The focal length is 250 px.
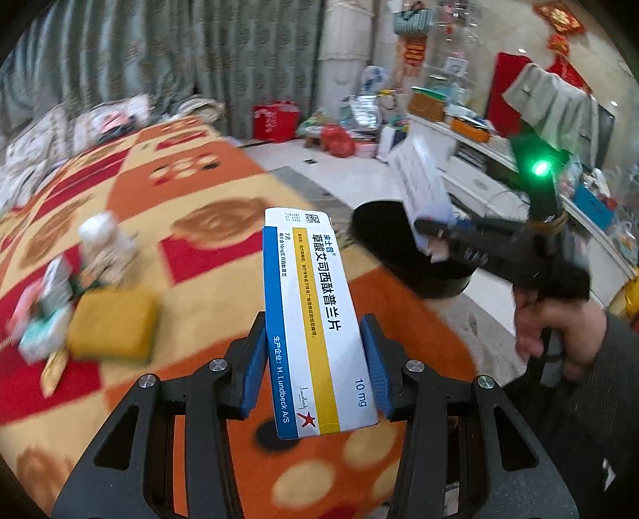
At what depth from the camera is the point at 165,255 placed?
25.1 centimetres

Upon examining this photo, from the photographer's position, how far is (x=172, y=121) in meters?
0.815

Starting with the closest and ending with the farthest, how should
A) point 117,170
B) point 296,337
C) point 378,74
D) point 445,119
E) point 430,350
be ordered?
point 296,337
point 430,350
point 117,170
point 445,119
point 378,74

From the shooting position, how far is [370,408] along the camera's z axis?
0.281ft

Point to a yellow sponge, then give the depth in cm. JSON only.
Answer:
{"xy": [114, 323], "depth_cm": 15.1}

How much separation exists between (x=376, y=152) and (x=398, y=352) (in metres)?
2.098

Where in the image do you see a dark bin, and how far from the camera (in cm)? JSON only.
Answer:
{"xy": [383, 236], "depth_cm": 40.6}

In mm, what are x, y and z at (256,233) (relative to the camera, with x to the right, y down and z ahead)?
(-71, -33, 288)

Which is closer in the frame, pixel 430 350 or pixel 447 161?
pixel 430 350

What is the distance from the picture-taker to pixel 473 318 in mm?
802

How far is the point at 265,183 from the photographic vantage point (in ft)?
1.259

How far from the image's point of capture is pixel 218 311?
205 mm

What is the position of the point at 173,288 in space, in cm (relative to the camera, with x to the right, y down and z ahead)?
(-14.3, 2.7, 21.9)

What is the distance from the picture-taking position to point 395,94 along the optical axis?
163.8 cm

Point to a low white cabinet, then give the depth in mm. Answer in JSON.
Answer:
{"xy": [471, 156], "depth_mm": 1289}

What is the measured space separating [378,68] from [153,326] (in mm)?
2366

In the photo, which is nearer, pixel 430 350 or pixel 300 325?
pixel 300 325

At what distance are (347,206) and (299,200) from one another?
0.973m

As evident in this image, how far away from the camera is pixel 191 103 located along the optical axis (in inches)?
43.59

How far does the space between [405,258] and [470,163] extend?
1402mm
